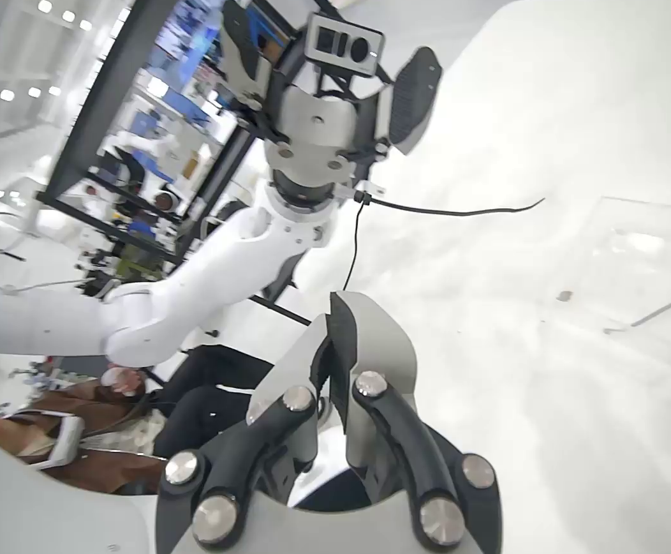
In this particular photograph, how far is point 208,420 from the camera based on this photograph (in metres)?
0.89

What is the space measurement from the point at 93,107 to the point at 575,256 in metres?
0.90

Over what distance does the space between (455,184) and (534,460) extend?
0.32 m

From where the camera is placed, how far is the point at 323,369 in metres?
0.10

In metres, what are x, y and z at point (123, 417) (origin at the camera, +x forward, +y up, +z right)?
(1.014, -0.480, -0.727)

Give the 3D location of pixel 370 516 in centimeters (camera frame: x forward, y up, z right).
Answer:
(5.9, -4.9, 0.7)

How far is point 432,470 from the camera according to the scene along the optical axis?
6.2cm

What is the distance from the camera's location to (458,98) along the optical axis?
480 mm

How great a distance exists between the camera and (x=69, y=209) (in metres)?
0.74

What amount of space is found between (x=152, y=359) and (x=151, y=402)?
76.5 centimetres

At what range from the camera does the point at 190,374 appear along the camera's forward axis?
39.91 inches

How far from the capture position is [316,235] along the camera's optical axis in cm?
37.7

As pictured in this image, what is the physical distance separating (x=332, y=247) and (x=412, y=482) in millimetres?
509

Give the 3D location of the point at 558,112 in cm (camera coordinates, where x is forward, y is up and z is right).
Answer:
(34.0, 18.9, 25.5)

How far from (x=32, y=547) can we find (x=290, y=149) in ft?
1.32

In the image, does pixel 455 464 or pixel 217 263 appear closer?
pixel 455 464

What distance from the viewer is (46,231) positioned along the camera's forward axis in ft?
11.05

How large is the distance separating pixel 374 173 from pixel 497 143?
222 mm

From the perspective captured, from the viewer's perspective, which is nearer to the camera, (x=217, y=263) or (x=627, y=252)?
(x=627, y=252)

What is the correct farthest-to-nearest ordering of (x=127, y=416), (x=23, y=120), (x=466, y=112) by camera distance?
1. (x=23, y=120)
2. (x=127, y=416)
3. (x=466, y=112)

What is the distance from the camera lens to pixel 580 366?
0.23m

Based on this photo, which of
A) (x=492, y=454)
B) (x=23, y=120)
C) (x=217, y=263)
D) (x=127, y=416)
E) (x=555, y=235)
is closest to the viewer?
(x=492, y=454)

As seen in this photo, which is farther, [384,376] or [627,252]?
[627,252]
